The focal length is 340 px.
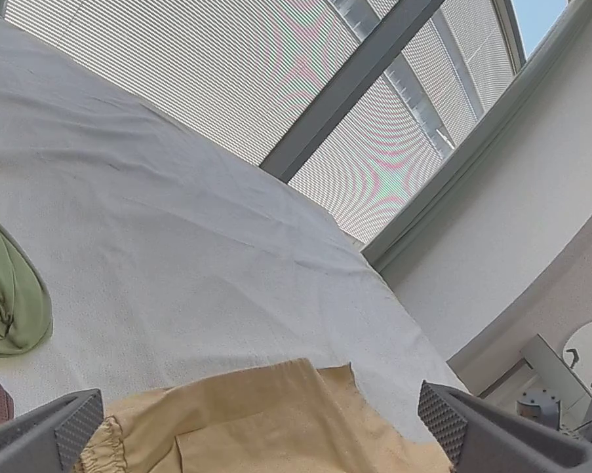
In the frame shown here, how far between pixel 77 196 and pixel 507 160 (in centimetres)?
237.1

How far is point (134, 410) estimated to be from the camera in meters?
0.202

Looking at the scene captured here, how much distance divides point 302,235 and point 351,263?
313 millimetres

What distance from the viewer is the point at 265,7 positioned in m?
1.136

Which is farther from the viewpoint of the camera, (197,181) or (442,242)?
(442,242)

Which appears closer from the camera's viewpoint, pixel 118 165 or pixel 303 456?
pixel 303 456

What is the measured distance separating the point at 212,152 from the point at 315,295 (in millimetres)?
636

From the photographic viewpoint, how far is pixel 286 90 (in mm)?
1454

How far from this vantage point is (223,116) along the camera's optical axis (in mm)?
1373

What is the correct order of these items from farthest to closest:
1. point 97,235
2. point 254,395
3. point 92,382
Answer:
point 97,235 → point 254,395 → point 92,382

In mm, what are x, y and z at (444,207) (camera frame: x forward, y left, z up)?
(2189, -988, 188)

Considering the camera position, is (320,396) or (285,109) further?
(285,109)

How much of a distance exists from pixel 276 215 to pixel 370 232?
1351mm

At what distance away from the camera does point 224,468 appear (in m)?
0.254

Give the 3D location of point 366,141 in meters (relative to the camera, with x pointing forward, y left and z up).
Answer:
(1.769, -0.383, 0.501)

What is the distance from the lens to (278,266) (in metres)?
0.737

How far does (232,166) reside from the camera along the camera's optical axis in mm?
1138

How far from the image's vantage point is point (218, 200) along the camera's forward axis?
2.581ft

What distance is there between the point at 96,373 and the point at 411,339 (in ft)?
3.350

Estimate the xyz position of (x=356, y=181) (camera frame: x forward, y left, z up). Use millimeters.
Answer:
(1923, -350, 314)

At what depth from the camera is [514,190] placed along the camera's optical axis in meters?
1.959

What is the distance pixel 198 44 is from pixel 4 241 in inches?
44.22

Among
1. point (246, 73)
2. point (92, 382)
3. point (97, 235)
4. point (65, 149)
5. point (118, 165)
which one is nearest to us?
point (92, 382)
